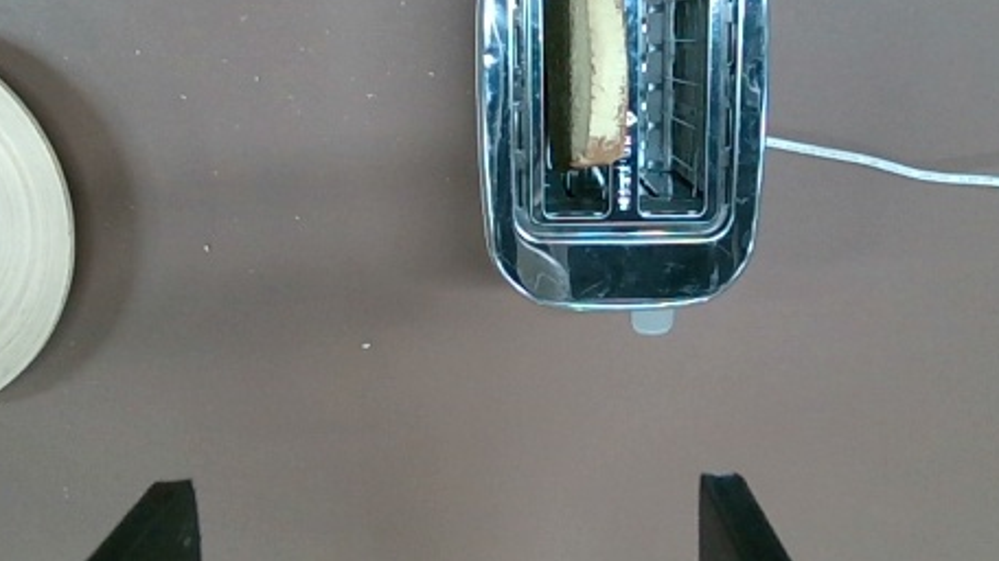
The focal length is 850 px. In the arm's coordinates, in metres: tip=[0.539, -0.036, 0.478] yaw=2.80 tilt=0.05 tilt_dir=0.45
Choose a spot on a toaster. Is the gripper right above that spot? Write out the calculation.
Toaster: pixel (627, 82)
Spot straight below the gripper: (502, 207)
Gap right in the image ≈ 0.068 m
Gap up in the image ≈ 0.066 m
Image right, in the arm's axes = (cos(yaw), sin(yaw)) = (cos(2.80), sin(2.80)) = (-0.942, 0.335)
Image up, in the arm's axes = (-sin(yaw), cos(yaw)) = (-0.335, -0.942)
Move = gap right × image right + gap up × image up = 0.068 × (-0.942, 0.335) + 0.066 × (-0.335, -0.942) = (-0.086, -0.039) m
Target = tip + move = (0.539, -0.036) + (-0.086, -0.039) = (0.453, -0.075) m
Distance to move = √((-0.086)² + (-0.039)²) = 0.094 m
Lined up (within 0.02 m)? 0.094 ≥ 0.02, so no
